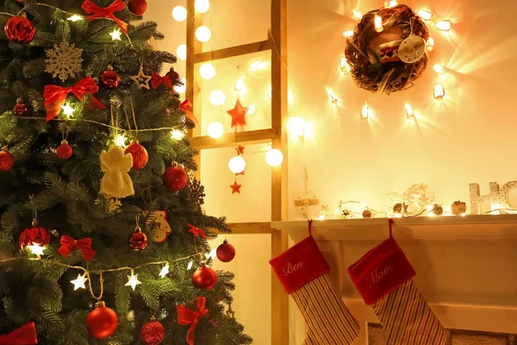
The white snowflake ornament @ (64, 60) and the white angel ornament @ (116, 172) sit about 0.31m from each other.
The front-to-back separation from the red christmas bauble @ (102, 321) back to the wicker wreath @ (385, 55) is 0.69m.
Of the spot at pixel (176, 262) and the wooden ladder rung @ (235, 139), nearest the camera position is the spot at pixel (176, 262).
